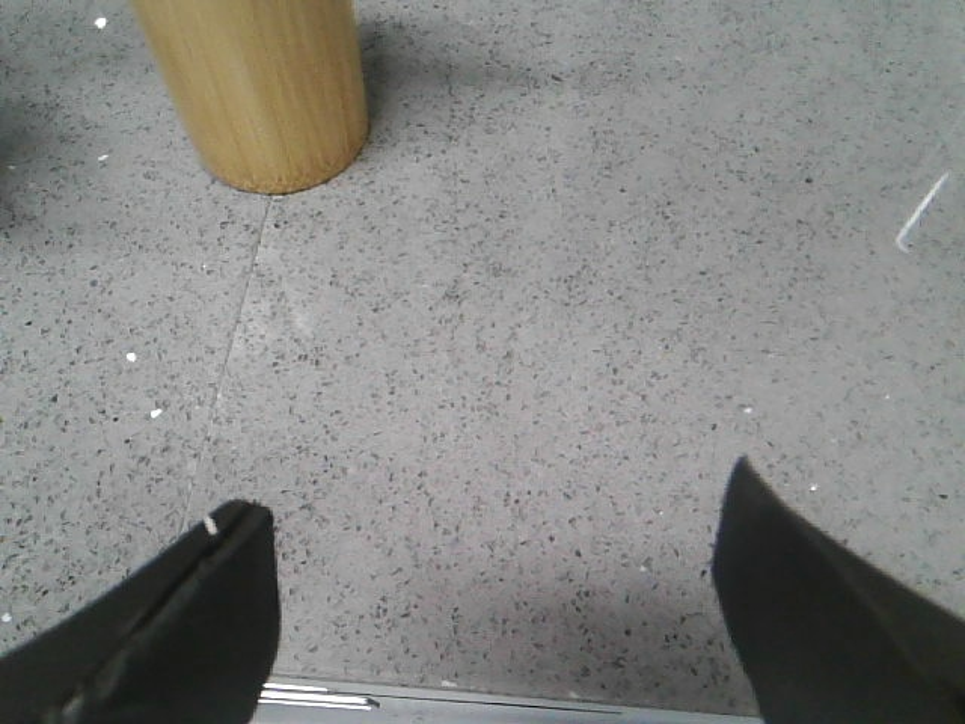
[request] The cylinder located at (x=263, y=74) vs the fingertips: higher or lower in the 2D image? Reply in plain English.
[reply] The cylinder located at (x=263, y=74) is higher in the 2D image.
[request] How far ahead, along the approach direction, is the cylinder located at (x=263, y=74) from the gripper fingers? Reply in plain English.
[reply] Looking down the gripper's axis, the fingertips are behind the cylinder located at (x=263, y=74) by 19.3 cm.
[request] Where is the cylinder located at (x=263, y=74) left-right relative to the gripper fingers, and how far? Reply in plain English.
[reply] With respect to the gripper tips, the lateral displacement of the cylinder located at (x=263, y=74) is 8.3 cm to the left.
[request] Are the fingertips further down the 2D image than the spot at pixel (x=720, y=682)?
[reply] No.
